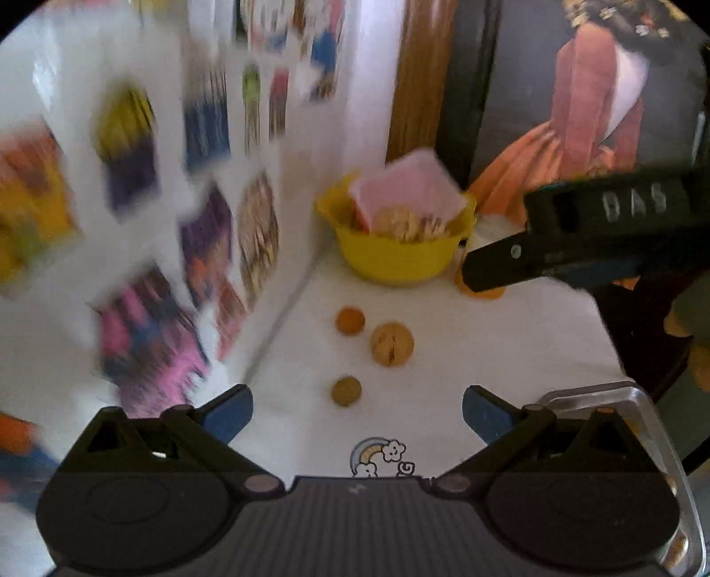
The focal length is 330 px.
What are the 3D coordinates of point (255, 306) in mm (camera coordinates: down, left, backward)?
(-2, 87, -272)

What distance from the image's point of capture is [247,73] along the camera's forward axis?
6.75 inches

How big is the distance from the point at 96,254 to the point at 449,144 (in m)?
0.707

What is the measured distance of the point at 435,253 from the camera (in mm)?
386

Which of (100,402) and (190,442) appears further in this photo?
(100,402)

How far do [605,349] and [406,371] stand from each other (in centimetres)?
33.0

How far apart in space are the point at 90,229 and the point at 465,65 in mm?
715

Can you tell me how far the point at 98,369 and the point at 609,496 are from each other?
178mm

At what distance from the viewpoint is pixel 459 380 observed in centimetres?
33.6

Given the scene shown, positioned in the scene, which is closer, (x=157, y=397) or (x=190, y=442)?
(x=190, y=442)

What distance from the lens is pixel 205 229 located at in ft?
0.553

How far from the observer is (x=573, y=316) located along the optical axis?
445 mm

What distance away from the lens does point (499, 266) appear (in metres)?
0.117

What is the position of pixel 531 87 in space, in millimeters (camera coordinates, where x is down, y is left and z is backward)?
(-465, -365, -503)

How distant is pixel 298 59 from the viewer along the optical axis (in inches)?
9.17

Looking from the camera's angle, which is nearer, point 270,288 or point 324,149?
point 270,288

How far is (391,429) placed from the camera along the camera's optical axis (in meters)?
0.286
